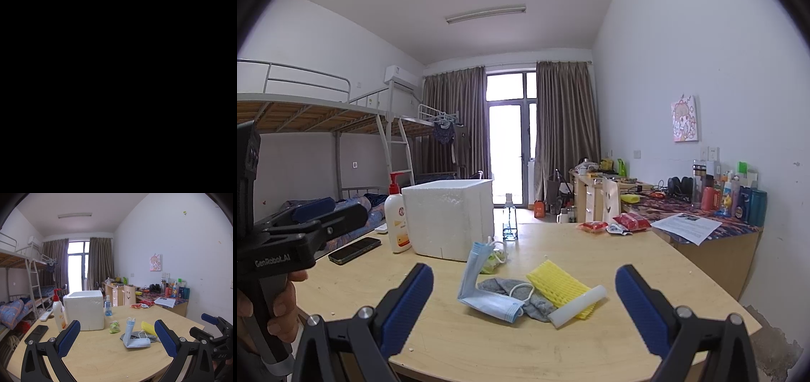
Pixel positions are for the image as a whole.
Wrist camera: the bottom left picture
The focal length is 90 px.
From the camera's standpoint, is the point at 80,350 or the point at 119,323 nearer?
the point at 80,350

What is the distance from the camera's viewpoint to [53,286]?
295.2 centimetres

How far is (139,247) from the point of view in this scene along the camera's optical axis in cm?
187.8

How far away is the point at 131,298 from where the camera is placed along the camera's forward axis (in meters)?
1.206

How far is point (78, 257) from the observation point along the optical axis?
11.202 feet

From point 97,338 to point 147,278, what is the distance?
1.661 metres

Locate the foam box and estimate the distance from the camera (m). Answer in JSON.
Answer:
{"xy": [85, 310], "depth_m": 0.355}

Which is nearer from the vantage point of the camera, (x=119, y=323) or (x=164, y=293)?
(x=119, y=323)

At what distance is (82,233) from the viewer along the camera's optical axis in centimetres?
312.4

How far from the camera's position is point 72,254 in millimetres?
3278

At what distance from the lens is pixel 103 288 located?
328.6 cm

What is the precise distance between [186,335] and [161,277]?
1267mm

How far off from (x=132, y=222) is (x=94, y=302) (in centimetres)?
269.6

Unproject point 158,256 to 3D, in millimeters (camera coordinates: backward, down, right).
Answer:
(-1375, -673, 730)

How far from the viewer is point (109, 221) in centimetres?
260.2

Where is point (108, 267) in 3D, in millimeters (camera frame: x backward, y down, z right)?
(-3744, -1136, -368)

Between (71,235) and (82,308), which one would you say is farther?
(71,235)

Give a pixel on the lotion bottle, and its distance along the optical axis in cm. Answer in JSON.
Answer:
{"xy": [59, 310], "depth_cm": 32.6}

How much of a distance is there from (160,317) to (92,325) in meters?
0.410
